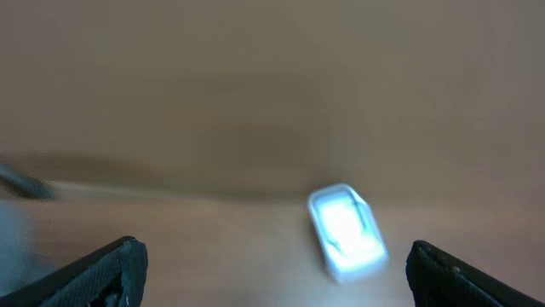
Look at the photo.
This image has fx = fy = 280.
Query: Give an estimate of the distance between the spot at pixel (93,14) and the spot at pixel (20,28). In cm, please.
Result: 9.7 cm
Query: How far is the spot at pixel (401,213) from me, looking through this camera (cm)?
Result: 55.8 cm
Query: what depth is the spot at pixel (194,124) at
In cm, please.
Result: 41.1 cm
Query: For this image, determine the depth of the spot at pixel (383,123). In cm, please.
Result: 38.3 cm
Query: Range to the spot at pixel (93,14) (cm)?
Result: 28.6 cm
Query: The spot at pixel (478,60) — depth (cm)?
Result: 29.8 cm
Query: At what distance from the camera does the spot at pixel (320,93) appear (cm)?
Result: 34.7 cm
Query: Length of the straight line joining the spot at pixel (478,60) and the spot at pixel (194,124) (cm)?
Result: 36.3 cm
